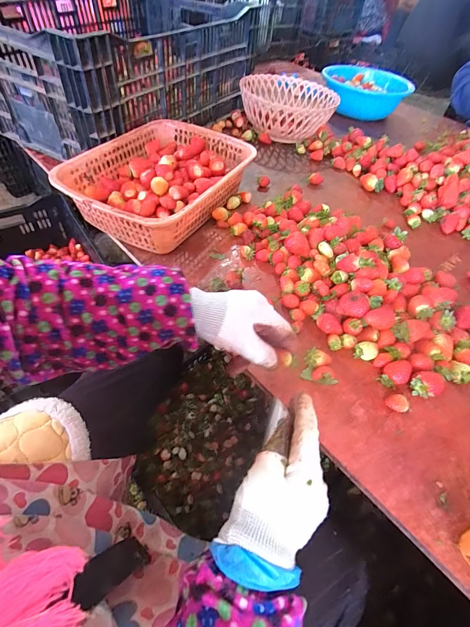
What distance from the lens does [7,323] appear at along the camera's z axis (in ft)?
0.904

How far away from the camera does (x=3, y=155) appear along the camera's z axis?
1.284 m

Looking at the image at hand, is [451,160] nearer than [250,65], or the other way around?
[451,160]

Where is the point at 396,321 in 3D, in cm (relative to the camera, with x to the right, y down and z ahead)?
(22.2, 1.1, 43.4)

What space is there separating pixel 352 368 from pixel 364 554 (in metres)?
0.552

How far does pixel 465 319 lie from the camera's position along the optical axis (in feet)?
1.496

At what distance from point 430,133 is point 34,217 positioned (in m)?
1.294

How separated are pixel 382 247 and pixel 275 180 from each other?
1.041 feet

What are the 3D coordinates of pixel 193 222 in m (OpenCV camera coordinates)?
(-0.071, -0.157, 0.545)

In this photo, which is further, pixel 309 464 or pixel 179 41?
pixel 179 41

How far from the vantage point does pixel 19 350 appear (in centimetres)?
29.3

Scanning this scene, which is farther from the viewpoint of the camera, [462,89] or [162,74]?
[462,89]

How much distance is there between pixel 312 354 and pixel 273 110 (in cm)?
65.2

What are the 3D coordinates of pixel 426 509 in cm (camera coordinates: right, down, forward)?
(19.5, 19.9, 32.1)

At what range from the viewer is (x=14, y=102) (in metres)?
0.663

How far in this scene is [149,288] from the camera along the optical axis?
293 mm

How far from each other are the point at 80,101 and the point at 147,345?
0.506m

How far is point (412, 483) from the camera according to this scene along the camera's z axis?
0.336 metres

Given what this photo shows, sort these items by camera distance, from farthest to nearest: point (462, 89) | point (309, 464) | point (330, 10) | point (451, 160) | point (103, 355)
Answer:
point (330, 10), point (462, 89), point (451, 160), point (103, 355), point (309, 464)

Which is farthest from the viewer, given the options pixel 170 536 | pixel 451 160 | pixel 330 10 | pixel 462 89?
pixel 330 10

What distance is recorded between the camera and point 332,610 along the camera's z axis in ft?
1.027

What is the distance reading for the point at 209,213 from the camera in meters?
0.585

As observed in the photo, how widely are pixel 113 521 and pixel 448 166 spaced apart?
87.4 centimetres
